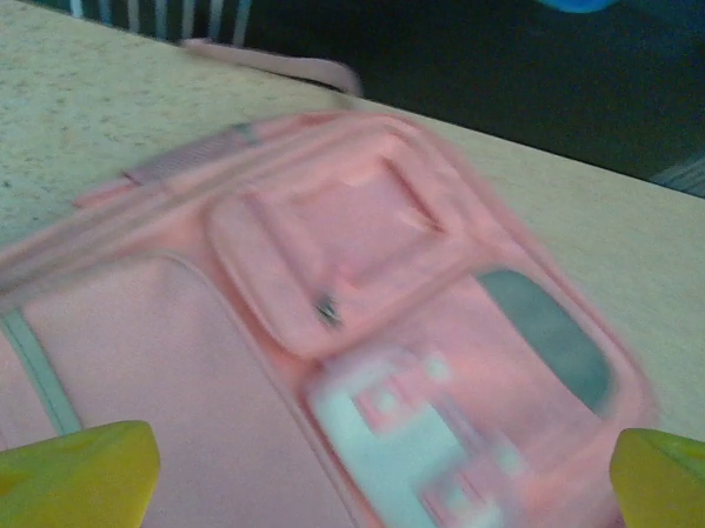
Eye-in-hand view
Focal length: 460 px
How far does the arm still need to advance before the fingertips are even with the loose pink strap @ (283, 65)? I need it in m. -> 0.344 metres
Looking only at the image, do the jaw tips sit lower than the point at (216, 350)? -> Yes
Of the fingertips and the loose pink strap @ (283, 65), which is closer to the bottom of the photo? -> The fingertips
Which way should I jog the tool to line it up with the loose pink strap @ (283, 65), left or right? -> Left
